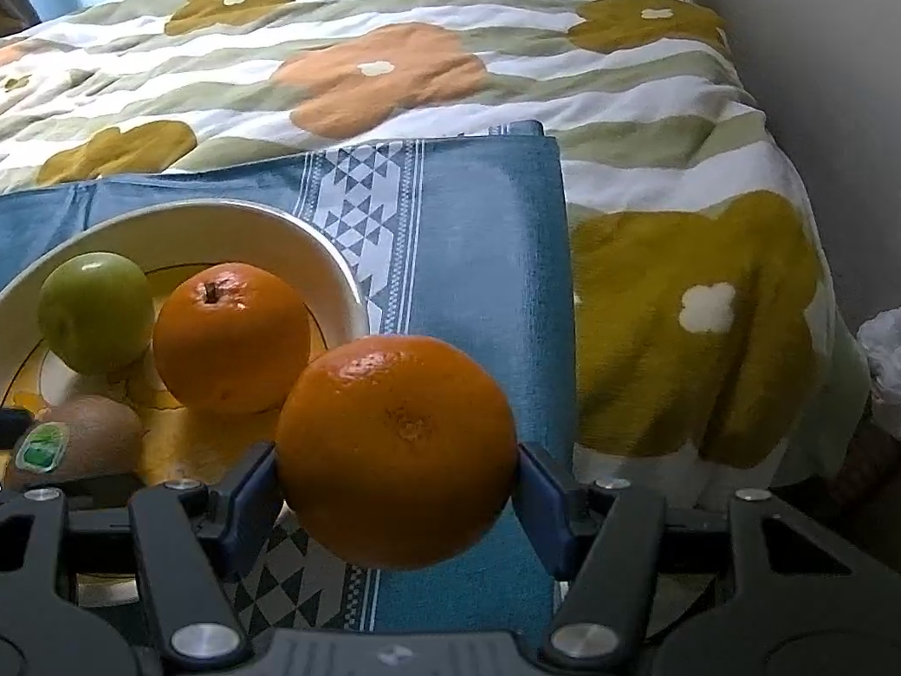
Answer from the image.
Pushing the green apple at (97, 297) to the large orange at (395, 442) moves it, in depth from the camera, closer
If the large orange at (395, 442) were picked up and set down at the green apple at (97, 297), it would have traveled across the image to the left.
